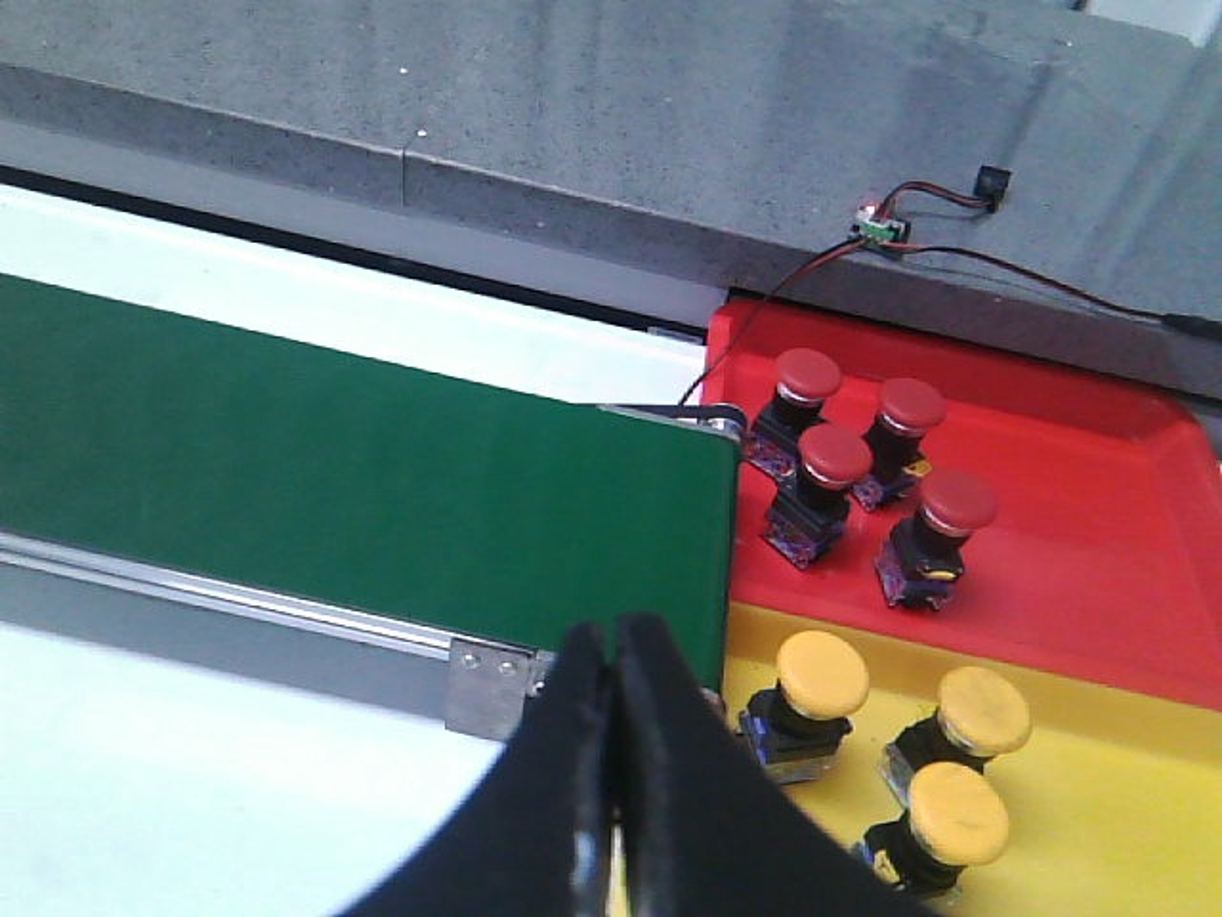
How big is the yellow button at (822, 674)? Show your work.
True size ~ 3.7 cm
Endpoints: (805, 630), (837, 714)
Size in pixels = sqrt((837 - 805)**2 + (714 - 630)**2) = 90 px
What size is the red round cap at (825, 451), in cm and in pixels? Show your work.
True size ~ 3.6 cm
Endpoints: (801, 439), (866, 472)
Size in pixels = sqrt((866 - 801)**2 + (472 - 439)**2) = 73 px
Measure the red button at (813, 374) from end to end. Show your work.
True size ~ 3.5 cm
Endpoints: (778, 374), (841, 374)
Size in pixels = 841 - 778 = 63 px
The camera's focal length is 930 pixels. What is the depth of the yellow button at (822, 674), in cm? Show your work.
Distance from the camera = focal length * true size / size in pixels = 930 * 3.7 / 90 = 38.2 cm
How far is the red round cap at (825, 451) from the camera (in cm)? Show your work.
Distance from the camera = focal length * true size / size in pixels = 930 * 3.6 / 73 = 45.9 cm
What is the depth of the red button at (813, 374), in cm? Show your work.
Distance from the camera = focal length * true size / size in pixels = 930 * 3.5 / 63 = 51.7 cm
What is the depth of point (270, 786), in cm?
40.0
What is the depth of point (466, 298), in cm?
64.4
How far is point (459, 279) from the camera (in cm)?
66.1
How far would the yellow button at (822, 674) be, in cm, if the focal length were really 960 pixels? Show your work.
Distance from the camera = focal length * true size / size in pixels = 960 * 3.7 / 90 = 39.5 cm
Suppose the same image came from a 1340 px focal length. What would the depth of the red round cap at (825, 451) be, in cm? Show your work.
Distance from the camera = focal length * true size / size in pixels = 1340 * 3.6 / 73 = 66.1 cm
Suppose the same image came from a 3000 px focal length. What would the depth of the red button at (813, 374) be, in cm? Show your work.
Distance from the camera = focal length * true size / size in pixels = 3000 * 3.5 / 63 = 166.7 cm
